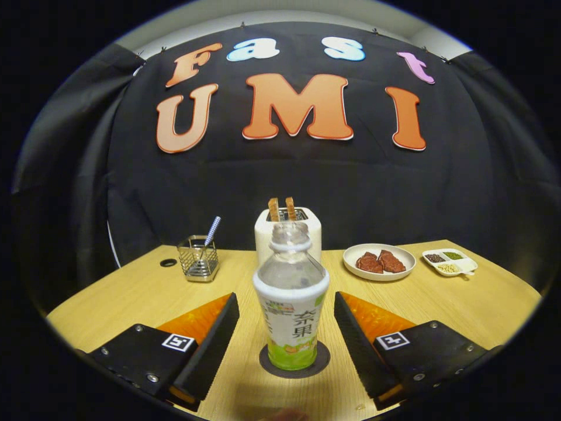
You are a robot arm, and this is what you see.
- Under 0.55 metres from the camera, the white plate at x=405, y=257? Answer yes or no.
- Yes
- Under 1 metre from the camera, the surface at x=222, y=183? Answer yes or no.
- Yes
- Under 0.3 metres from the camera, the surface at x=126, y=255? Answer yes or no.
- No
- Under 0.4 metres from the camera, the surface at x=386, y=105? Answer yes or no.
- No
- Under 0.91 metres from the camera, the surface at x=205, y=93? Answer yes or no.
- Yes
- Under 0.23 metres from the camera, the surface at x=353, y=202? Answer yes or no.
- No
